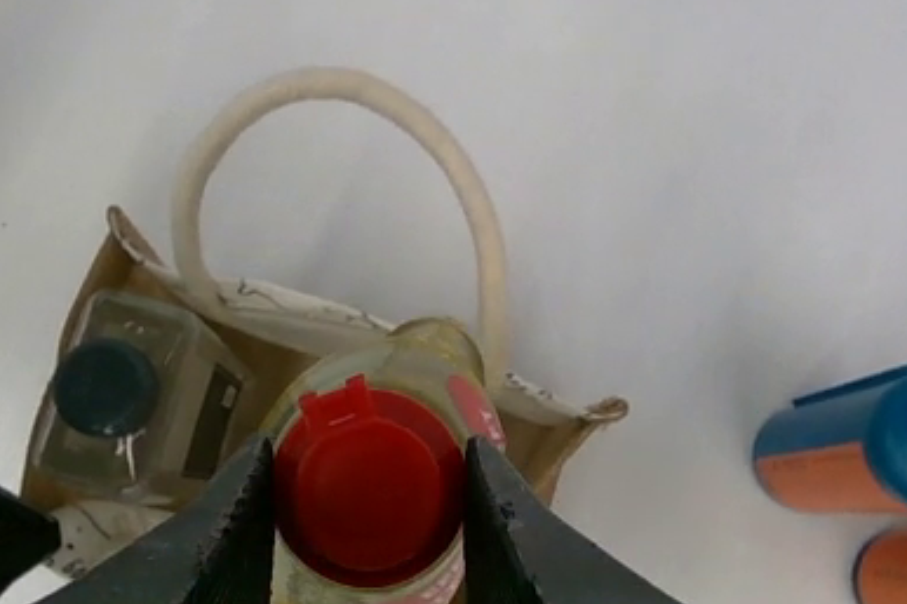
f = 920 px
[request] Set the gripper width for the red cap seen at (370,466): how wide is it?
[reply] 28 millimetres
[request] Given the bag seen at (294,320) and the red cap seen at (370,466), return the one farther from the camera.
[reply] The bag
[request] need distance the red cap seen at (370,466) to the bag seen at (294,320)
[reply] 266 millimetres
